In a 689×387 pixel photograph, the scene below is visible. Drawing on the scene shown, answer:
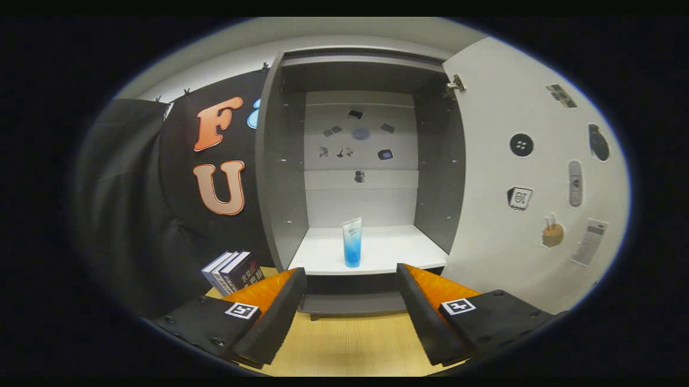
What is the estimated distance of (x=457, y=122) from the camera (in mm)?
331

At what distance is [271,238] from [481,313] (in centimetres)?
33.2

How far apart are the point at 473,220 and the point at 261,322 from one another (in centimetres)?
36.0

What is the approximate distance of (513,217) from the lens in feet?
0.618

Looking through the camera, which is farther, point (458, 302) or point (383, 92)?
point (383, 92)

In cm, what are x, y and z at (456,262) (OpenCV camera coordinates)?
(23.7, 16.3, 33.4)

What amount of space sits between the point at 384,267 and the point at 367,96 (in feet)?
1.890

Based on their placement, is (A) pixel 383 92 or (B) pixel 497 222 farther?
(A) pixel 383 92

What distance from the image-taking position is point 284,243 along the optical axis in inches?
14.63

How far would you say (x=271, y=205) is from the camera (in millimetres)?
326

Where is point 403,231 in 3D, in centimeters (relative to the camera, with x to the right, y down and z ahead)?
(18.8, 13.8, 58.6)

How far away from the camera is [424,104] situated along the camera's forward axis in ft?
1.539

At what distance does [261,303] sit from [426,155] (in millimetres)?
551

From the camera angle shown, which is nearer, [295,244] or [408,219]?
[295,244]

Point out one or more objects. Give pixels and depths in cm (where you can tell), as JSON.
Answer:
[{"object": "grey cabinet", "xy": [280, 161]}, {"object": "white shelf", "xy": [404, 250], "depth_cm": 44.7}, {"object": "wooden table", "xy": [351, 344]}]

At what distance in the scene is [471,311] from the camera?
0.058 m

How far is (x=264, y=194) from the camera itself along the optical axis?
302mm

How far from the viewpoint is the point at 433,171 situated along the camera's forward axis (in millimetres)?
479
